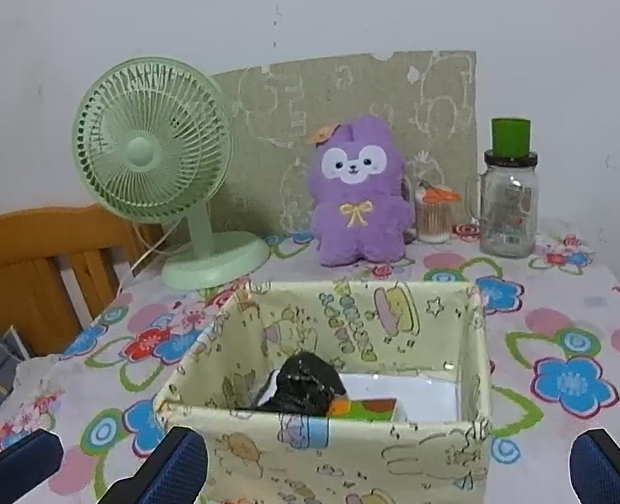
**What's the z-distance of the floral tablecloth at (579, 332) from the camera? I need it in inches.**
15.1in.

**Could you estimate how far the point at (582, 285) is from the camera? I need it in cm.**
46.3cm.

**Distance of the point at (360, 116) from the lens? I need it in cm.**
66.3cm.

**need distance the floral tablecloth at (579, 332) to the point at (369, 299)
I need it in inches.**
9.2in.

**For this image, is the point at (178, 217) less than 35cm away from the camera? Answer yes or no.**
No.

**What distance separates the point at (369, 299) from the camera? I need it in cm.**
34.2cm.

